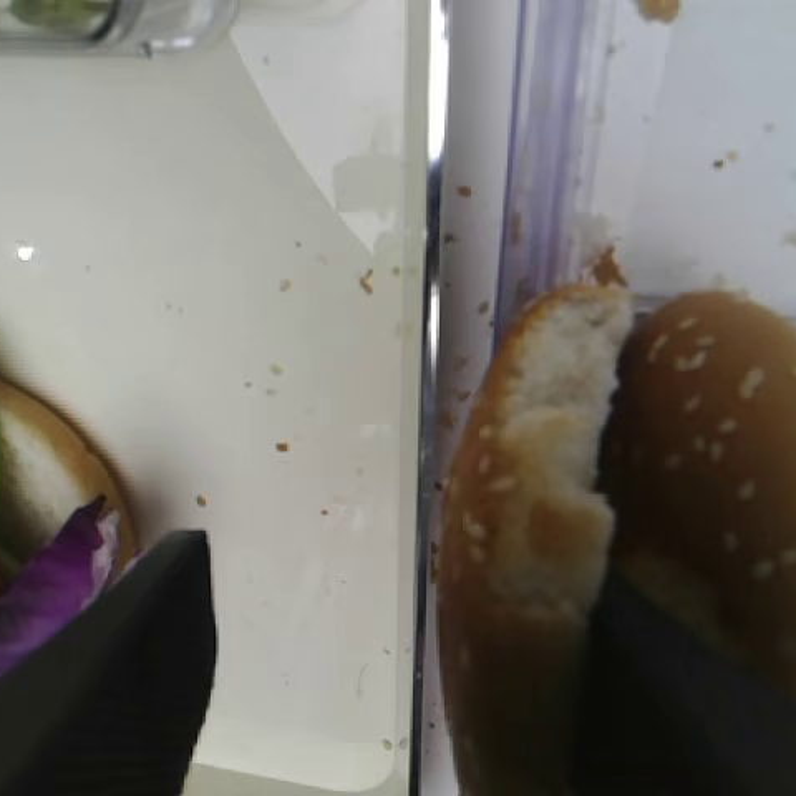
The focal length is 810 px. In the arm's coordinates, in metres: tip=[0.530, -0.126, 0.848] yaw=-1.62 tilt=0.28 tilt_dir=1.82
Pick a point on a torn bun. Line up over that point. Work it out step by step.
Torn bun: at (750, 485)
Where the gripper would land: (461, 378)
Error right in the image ≈ 0.048 m
Error up in the image ≈ 0.022 m (as if seen from straight overhead; perspective puts the point's pixel below the landing spot)
Image right, in the arm's axes = (cos(yaw), sin(yaw)) = (cos(-1.62), sin(-1.62)) = (-0.049, -0.999)
Image up, in the arm's axes = (-sin(yaw), cos(yaw)) = (0.999, -0.049)
Move = error right × image right + error up × image up = 0.048 × (-0.049, -0.999) + 0.022 × (0.999, -0.049) = (0.020, -0.049) m
New position = tip + move = (0.530, -0.126) + (0.020, -0.049) = (0.550, -0.175) m
Length of the move = √(0.020² + (-0.049)²) = 0.053 m
Lined up before moving (within 0.02 m)? 0.053 ≥ 0.02, so no
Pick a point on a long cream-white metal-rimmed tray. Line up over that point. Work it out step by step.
Long cream-white metal-rimmed tray: at (176, 252)
Where the gripper would land: (461, 378)
Error right in the image ≈ -0.066 m
Error up in the image ≈ 0.024 m
Image right, in the arm's axes = (cos(yaw), sin(yaw)) = (cos(-1.62), sin(-1.62)) = (-0.049, -0.999)
Image up, in the arm's axes = (-sin(yaw), cos(yaw)) = (0.999, -0.049)
Move = error right × image right + error up × image up = -0.066 × (-0.049, -0.999) + 0.024 × (0.999, -0.049) = (0.027, 0.065) m
New position = tip + move = (0.530, -0.126) + (0.027, 0.065) = (0.557, -0.061) m
Length of the move = √(0.027² + 0.065²) = 0.070 m
Lined up before moving (within 0.02 m)? 0.070 ≥ 0.02, so no
